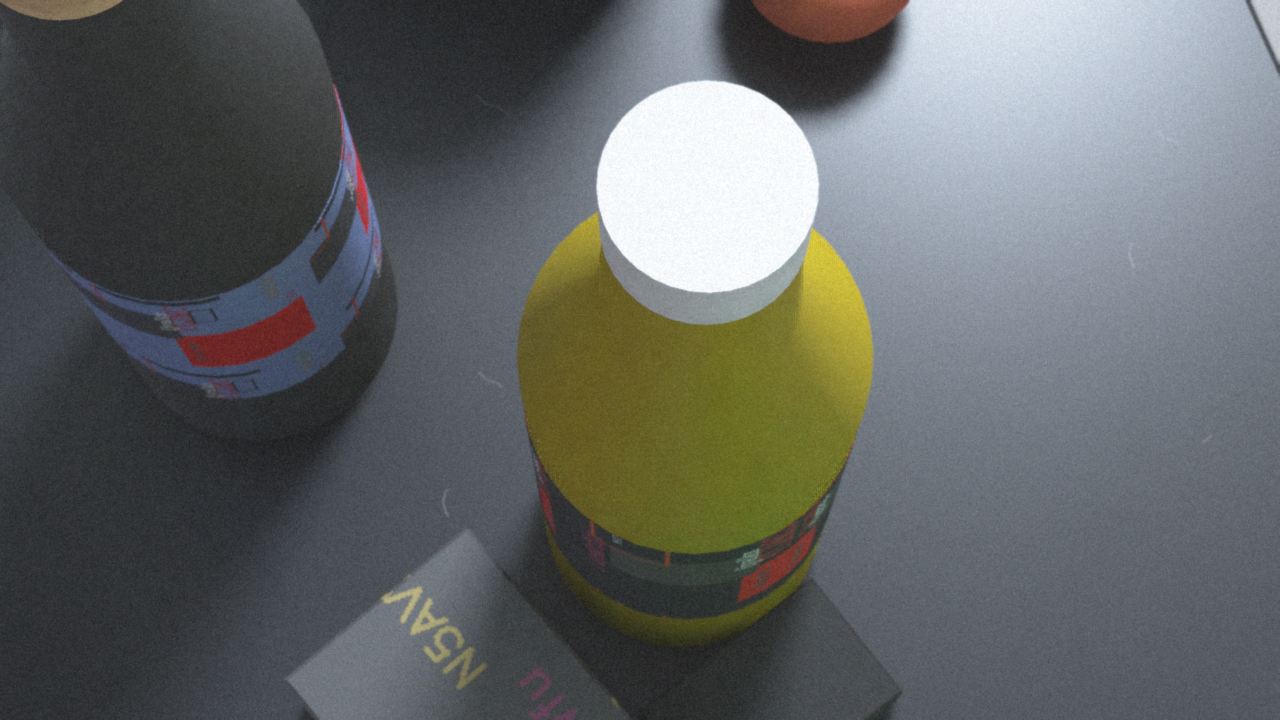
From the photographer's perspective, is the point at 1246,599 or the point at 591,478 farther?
the point at 1246,599

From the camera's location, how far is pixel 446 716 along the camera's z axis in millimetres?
547

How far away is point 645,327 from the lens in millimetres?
398

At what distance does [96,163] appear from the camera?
17.46 inches

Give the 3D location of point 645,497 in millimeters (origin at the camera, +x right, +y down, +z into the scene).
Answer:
(1, 22, 449)

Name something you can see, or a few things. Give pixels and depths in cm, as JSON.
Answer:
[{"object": "bottle", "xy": [693, 371], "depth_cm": 41.0}]

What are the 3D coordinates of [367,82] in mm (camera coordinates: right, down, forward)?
(-61, -63, 620)

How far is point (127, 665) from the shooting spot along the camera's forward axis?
58.8 centimetres

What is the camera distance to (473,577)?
55.4cm

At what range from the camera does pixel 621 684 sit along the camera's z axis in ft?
1.927

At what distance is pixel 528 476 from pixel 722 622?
0.062 meters

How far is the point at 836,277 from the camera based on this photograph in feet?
1.479

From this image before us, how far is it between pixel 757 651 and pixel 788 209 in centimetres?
21.5

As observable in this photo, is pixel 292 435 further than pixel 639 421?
Yes

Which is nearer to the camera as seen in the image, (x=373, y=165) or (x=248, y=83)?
(x=248, y=83)

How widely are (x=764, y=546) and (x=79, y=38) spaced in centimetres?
15.5

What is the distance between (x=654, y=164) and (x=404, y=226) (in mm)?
245

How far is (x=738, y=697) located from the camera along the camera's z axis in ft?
1.865
